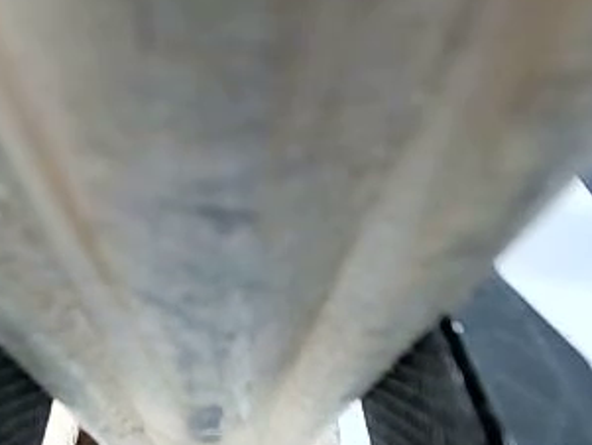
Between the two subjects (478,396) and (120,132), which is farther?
(478,396)

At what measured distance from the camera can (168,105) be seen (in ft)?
0.111

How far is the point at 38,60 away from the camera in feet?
0.104

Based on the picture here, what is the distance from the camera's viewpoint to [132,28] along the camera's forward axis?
30mm

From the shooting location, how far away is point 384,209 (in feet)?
0.147

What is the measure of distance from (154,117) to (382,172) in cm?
1.6

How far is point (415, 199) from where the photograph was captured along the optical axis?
1.75 inches

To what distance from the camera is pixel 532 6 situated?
3.4 centimetres

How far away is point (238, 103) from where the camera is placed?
1.35 inches

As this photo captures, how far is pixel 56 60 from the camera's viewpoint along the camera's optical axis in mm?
32

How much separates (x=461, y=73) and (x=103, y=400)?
5.9cm

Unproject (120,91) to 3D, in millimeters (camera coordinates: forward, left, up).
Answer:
(33, 10, 8)

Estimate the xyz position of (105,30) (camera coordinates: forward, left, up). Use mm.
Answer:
(30, 10, 10)

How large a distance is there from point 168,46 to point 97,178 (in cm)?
1.2

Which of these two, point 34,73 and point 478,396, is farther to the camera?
point 478,396

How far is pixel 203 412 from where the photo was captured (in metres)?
0.073

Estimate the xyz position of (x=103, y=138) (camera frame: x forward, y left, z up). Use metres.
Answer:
(0.036, 0.012, 0.005)
